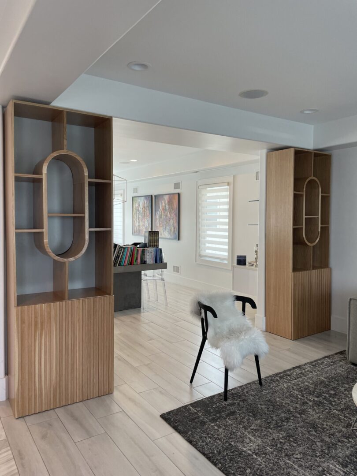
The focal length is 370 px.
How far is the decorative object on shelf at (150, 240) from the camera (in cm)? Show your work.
Edges: (151, 230), (151, 247)
Real size ~ 27.3 cm
Size in pixels = 247 - 230 = 17 px
Depth = focal length * real size / size in pixels = 370 * 27.3 / 17 = 594.2 cm
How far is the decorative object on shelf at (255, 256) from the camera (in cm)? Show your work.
Edges: (256, 244), (255, 267)
Real size ~ 34.9 cm
Size in pixels = sqrt((256 - 255)**2 + (267 - 244)**2) = 23 px
Depth = focal length * real size / size in pixels = 370 * 34.9 / 23 = 561.4 cm
